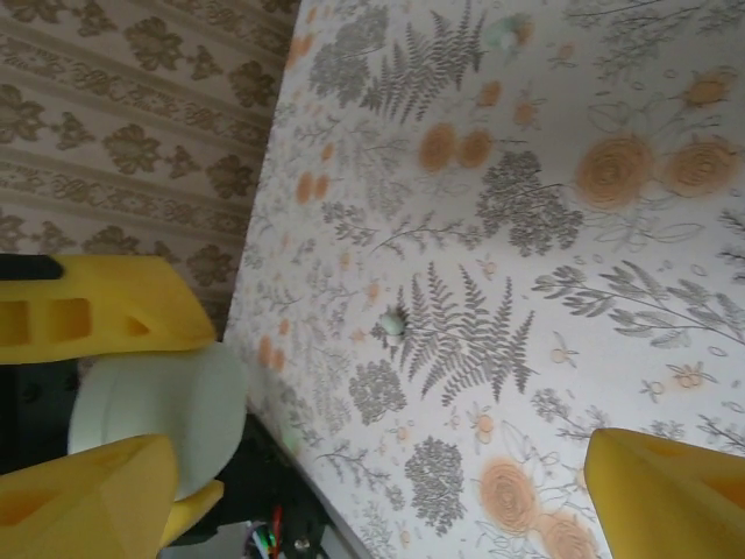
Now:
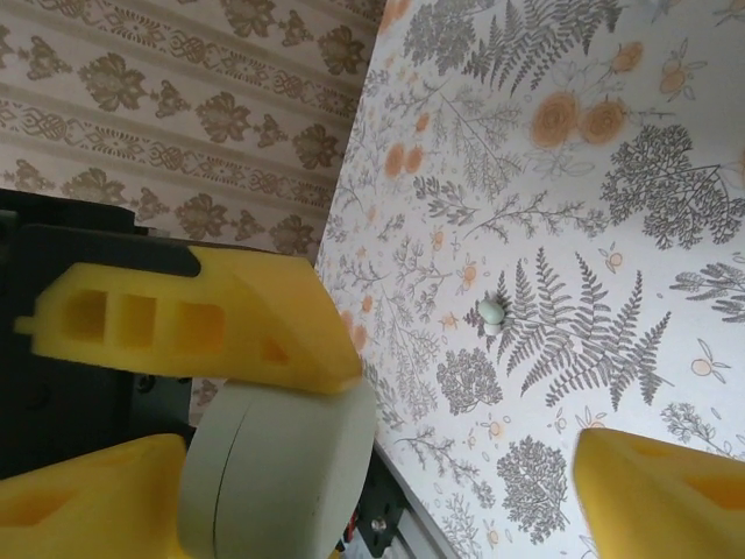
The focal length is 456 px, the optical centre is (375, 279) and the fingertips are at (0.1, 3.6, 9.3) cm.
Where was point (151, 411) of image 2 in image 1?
[38, 419]
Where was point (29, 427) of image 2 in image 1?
out of view
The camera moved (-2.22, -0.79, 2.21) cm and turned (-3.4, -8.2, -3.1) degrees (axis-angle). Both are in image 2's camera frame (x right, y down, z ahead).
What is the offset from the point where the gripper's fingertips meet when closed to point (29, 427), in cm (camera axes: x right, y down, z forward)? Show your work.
In image 1: out of view, so can't triangulate
Estimated depth: about 11.1 cm
Right of the camera: about -8.6 cm
Down from the camera: about 3.7 cm
From the fingertips = (right, down, depth) - fingertips = (-8.6, 3.7, 11.1) - (0.1, 3.6, 9.3) = (-8.7, 0.1, 1.8) cm
Would the fingertips close on that exact spot? no
